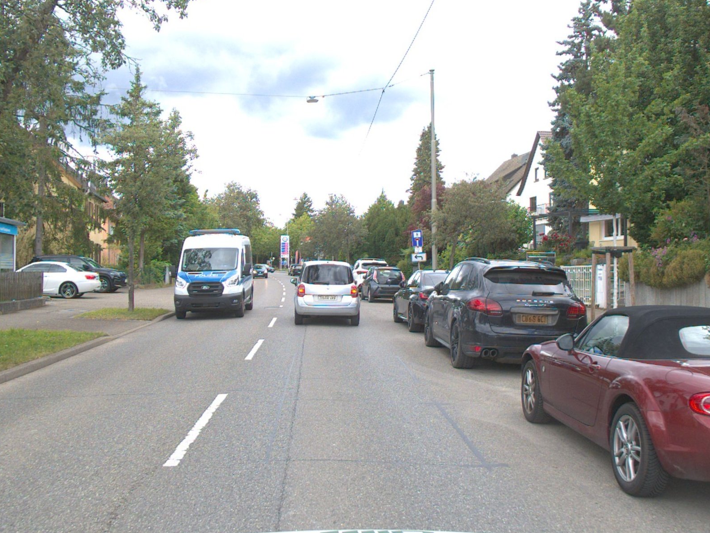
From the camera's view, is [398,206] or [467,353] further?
[398,206]

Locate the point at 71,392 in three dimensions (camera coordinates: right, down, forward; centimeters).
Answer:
(-357, 151, 904)

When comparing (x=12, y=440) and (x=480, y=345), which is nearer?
(x=12, y=440)

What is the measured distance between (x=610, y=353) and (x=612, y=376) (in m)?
0.43

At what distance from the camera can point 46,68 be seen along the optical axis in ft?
39.3

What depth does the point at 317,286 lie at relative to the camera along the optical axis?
17393mm

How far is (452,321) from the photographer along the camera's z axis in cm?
1189

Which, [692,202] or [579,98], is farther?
[692,202]

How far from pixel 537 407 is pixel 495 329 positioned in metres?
3.06

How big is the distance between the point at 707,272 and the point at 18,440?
47.1ft

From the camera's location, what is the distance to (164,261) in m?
53.5

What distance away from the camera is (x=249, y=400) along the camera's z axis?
321 inches

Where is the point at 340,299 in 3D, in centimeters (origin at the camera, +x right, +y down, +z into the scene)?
(-34, 76, 1738)

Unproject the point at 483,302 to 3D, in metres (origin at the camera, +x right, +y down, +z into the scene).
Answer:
(1.87, 0.50, 10.57)

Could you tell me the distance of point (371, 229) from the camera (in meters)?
71.4

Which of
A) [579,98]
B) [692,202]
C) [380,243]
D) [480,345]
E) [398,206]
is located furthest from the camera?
[398,206]

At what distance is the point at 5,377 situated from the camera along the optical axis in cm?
999

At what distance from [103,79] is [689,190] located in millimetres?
15531

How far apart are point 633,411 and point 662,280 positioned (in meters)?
13.5

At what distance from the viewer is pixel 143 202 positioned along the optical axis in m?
22.0

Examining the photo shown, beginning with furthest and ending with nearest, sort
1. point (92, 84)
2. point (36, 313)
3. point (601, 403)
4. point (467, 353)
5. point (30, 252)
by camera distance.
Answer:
1. point (30, 252)
2. point (36, 313)
3. point (92, 84)
4. point (467, 353)
5. point (601, 403)

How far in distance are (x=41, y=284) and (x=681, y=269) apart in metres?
19.0

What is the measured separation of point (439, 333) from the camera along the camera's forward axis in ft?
43.5
